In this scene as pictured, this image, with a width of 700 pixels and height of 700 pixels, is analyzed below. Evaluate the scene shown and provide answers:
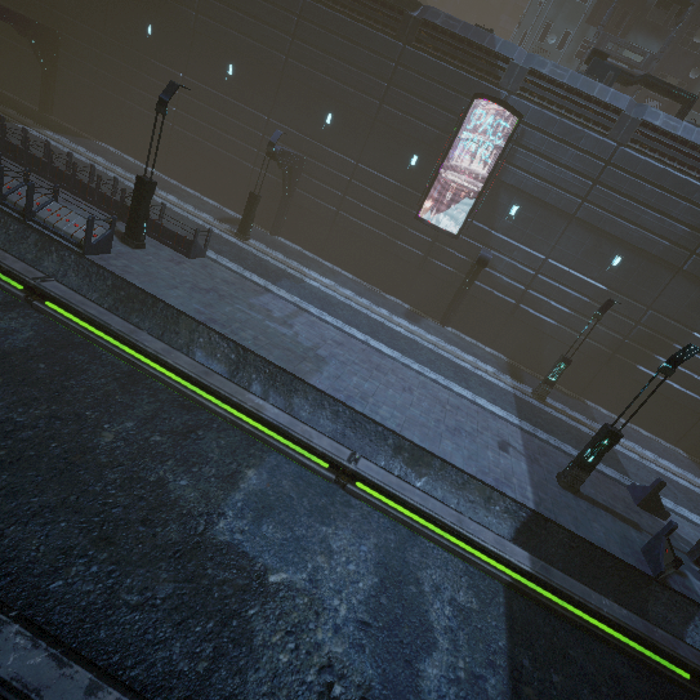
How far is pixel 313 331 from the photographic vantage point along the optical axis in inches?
620

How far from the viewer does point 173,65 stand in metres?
26.0

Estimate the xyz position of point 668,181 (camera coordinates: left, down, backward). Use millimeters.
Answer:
(-15586, -8215, -20081)

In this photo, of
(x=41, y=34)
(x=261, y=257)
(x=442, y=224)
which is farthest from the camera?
(x=41, y=34)

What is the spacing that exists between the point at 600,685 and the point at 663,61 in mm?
37439

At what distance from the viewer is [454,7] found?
58.4m

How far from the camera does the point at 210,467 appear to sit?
9.37 meters

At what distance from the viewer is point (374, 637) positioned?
7.40 metres

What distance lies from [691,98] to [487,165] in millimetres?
10784

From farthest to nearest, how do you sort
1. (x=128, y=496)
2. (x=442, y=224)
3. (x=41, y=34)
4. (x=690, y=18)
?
(x=690, y=18) → (x=41, y=34) → (x=442, y=224) → (x=128, y=496)

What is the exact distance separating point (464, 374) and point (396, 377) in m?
4.97

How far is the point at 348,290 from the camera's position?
2274 cm

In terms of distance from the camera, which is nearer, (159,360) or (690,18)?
(159,360)

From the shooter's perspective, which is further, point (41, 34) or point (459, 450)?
point (41, 34)

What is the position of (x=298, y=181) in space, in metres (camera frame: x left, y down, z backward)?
(3.05, -10.09, -25.31)

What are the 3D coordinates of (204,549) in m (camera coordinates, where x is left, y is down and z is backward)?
(2.69, 3.72, -7.58)

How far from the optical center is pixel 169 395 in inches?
431

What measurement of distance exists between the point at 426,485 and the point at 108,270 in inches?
461

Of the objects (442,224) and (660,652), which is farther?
(442,224)

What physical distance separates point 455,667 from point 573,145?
23020mm

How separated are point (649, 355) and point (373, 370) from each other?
17341mm

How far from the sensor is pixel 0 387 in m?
8.97

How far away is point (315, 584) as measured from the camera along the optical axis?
7.85m
